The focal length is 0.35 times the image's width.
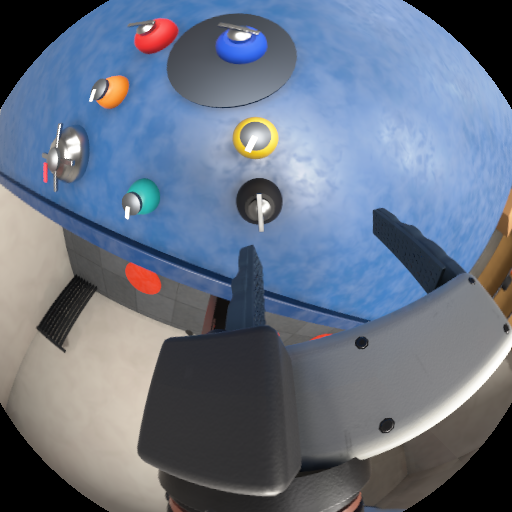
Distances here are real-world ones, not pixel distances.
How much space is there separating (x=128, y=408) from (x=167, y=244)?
2045mm

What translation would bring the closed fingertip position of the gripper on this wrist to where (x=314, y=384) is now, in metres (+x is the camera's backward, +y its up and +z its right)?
(0.100, -0.035, 0.013)

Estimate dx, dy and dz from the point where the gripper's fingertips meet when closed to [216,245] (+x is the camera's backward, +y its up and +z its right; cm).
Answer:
(-19.9, 1.9, -7.8)

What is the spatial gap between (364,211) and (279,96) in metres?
0.254

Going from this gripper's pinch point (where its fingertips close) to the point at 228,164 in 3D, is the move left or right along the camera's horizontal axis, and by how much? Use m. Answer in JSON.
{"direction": "left", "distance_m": 0.045}

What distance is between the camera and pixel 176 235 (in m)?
0.321

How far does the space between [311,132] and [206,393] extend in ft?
1.003

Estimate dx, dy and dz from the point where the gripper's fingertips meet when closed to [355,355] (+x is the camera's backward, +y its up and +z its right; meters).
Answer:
(0.098, -0.028, 0.025)

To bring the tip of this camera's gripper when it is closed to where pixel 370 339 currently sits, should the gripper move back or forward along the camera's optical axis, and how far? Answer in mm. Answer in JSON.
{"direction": "back", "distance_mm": 97}

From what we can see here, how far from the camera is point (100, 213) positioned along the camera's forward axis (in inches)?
11.10

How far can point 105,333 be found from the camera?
1457 millimetres

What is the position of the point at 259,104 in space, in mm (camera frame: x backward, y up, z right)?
(-196, 224, 5)

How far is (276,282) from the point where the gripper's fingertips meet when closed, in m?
0.264

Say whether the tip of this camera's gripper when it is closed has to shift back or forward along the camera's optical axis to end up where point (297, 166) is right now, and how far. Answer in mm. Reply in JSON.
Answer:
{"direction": "forward", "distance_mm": 116}

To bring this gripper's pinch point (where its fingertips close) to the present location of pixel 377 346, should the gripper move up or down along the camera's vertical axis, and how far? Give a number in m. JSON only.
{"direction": "down", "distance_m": 0.026}

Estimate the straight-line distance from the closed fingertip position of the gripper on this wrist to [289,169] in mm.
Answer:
188

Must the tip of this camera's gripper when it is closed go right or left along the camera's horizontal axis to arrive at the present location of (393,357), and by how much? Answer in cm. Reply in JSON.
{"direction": "right", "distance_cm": 3.5}

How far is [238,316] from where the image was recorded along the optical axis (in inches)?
3.11

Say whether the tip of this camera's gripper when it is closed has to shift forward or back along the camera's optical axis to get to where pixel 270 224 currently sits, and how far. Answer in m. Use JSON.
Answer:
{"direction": "forward", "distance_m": 0.175}

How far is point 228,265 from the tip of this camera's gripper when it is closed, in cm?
23.5
